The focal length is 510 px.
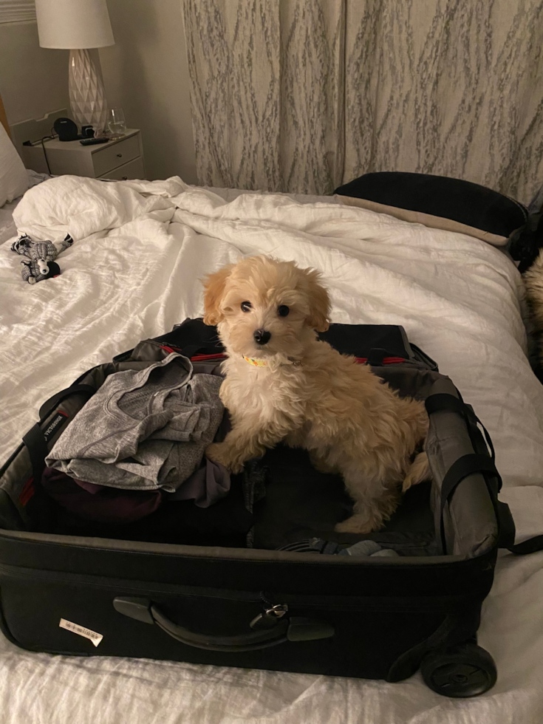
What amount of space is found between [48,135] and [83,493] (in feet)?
9.87

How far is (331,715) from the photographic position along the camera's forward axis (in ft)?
2.46

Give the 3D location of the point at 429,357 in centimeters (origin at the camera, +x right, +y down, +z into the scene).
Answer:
(45, -1, 144)

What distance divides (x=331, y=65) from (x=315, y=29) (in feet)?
0.64

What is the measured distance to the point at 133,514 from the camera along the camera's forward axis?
0.97 metres

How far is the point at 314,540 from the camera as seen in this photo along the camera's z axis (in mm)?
1021

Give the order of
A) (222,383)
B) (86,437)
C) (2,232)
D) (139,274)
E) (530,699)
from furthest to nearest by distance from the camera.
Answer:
1. (2,232)
2. (139,274)
3. (222,383)
4. (86,437)
5. (530,699)

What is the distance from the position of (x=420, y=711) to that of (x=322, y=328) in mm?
699

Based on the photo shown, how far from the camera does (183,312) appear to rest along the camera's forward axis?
1629 mm

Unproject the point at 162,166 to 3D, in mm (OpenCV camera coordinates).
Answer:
(-815, -1466, 3828)

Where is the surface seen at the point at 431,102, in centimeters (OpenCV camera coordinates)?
(90, -146, 288)

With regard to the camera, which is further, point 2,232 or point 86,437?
point 2,232

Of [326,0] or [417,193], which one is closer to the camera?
[417,193]

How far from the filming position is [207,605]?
76cm

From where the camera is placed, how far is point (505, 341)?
1.48 m

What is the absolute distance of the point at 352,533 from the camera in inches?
43.2

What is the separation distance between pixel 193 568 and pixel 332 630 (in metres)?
0.23

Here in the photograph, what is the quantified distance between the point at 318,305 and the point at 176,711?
2.49 ft

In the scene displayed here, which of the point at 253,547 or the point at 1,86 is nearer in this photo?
the point at 253,547

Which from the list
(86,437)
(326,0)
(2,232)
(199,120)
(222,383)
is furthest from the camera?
(199,120)

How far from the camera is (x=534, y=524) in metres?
1.00

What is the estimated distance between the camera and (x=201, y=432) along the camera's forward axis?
1.12 m

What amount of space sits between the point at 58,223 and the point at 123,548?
1.67 m
